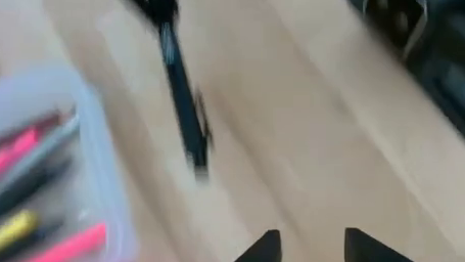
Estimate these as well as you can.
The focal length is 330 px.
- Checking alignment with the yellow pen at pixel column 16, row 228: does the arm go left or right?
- Looks like left.
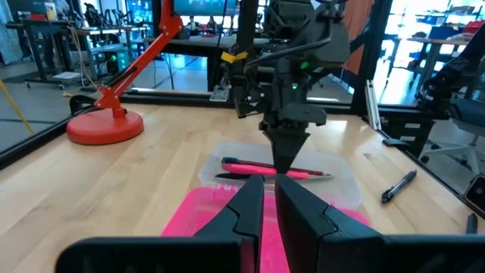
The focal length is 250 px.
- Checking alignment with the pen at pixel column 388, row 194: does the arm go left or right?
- Looks like right.
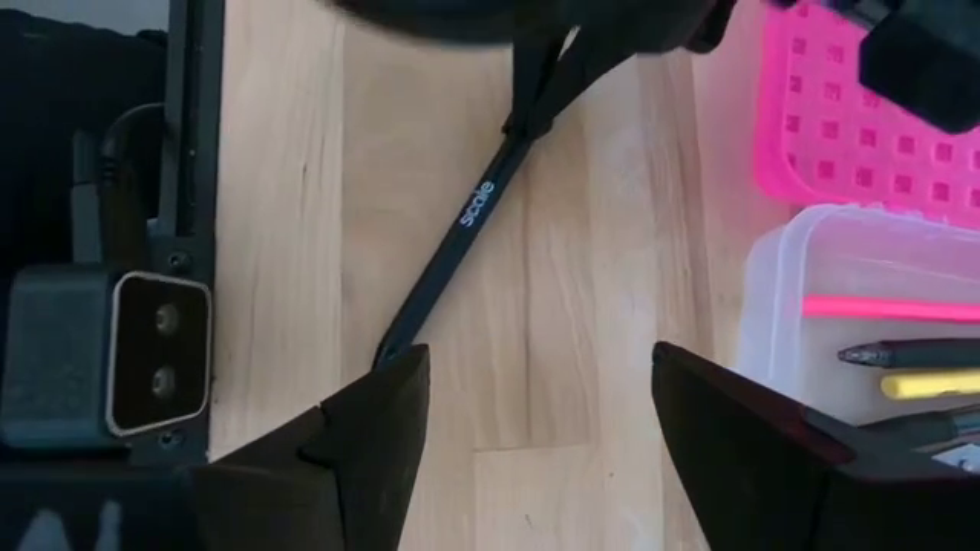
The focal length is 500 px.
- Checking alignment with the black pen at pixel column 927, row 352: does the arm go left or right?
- Looks like right.
